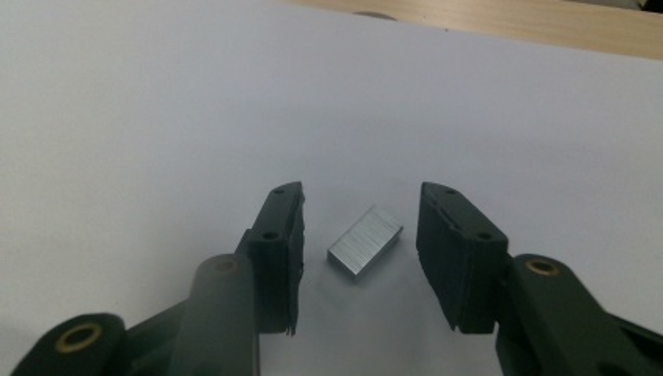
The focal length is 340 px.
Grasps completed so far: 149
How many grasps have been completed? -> 149 grasps
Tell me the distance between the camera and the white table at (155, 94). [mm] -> around 160 mm
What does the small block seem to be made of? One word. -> Metal
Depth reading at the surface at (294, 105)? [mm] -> around 158 mm
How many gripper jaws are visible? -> There are two gripper jaws.
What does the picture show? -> A small silver block lies on a white surface between the two dark jaws of a gripper.
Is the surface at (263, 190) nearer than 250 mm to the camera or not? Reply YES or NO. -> YES
